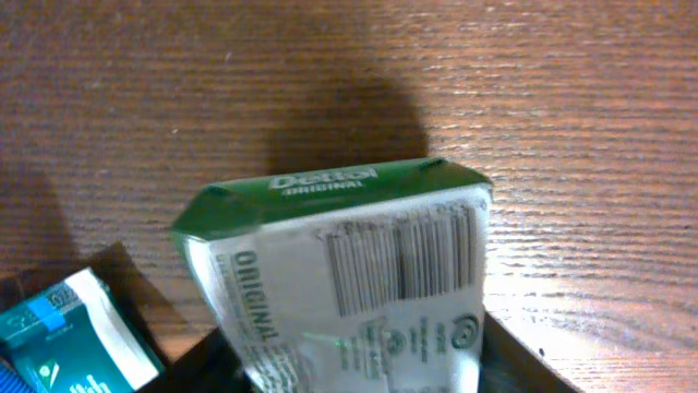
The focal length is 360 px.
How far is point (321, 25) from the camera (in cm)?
7.7
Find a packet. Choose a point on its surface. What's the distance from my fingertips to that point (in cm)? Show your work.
Where the fingertips would meet: at (345, 325), depth: about 9.5 cm
Packet: at (333, 254), depth: about 5.7 cm
Ahead = object depth - fingertip depth = 5.7 - 9.5 = -3.8 cm
Right of the fingertips: about -0.2 cm
Down from the fingertips: about -2.5 cm
Distance = sqrt(ahead^2 + right^2 + down^2) = sqrt((-3.8)^2 + (-0.2)^2 + (-2.5)^2) = 4.6 cm
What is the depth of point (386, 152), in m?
0.09
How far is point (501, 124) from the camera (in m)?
0.09
